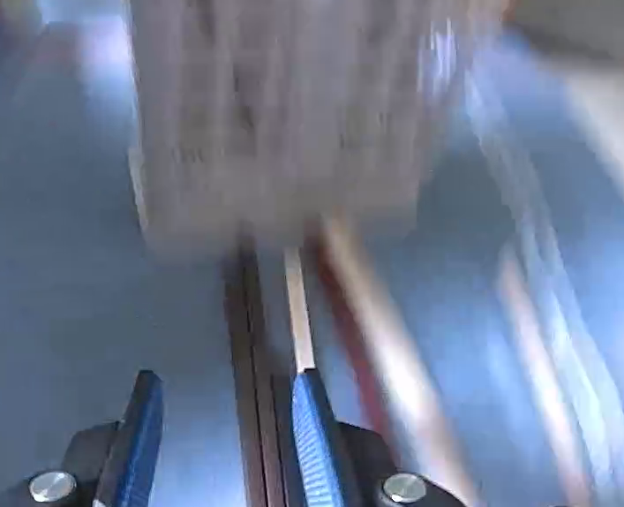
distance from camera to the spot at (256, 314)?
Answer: 21.3 centimeters
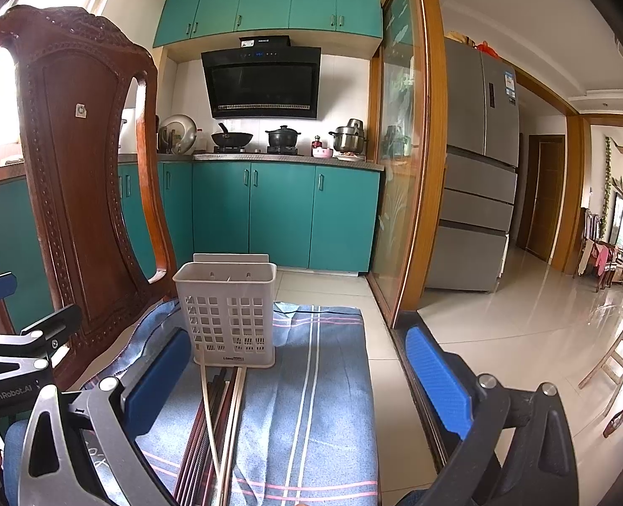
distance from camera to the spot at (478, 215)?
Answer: 148.2 centimeters
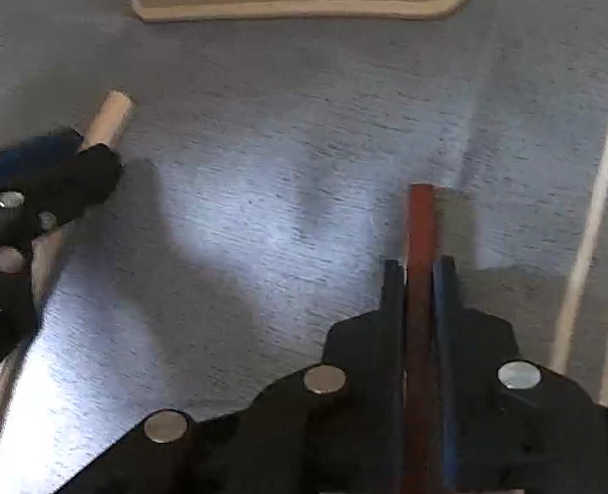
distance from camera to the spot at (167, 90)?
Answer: 17.0 centimeters
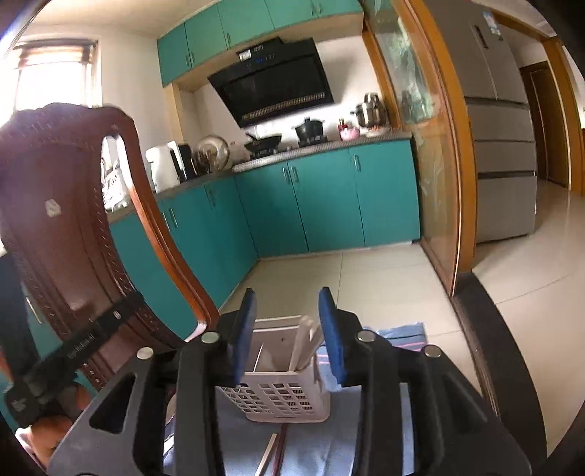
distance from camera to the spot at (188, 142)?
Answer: 167.1 centimeters
